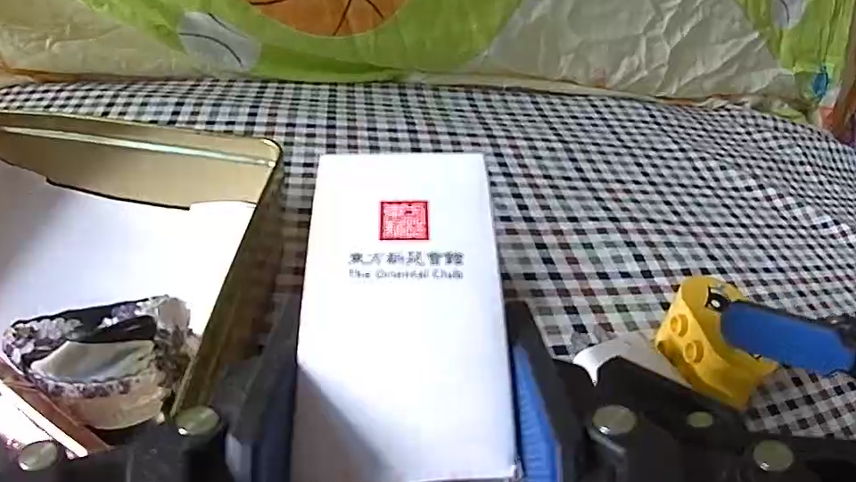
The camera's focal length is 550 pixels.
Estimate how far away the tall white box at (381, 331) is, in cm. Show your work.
True size ≈ 3.9 cm
Edges: (299, 333), (504, 329)
Size in the image = √((504 - 299)² + (333 - 329)²) = 205 px
Depth = focal length · true size / size in the image = 550 · 3.9 / 205 = 10.5 cm
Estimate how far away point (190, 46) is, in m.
0.383
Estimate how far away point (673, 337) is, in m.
0.203
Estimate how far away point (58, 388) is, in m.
0.126
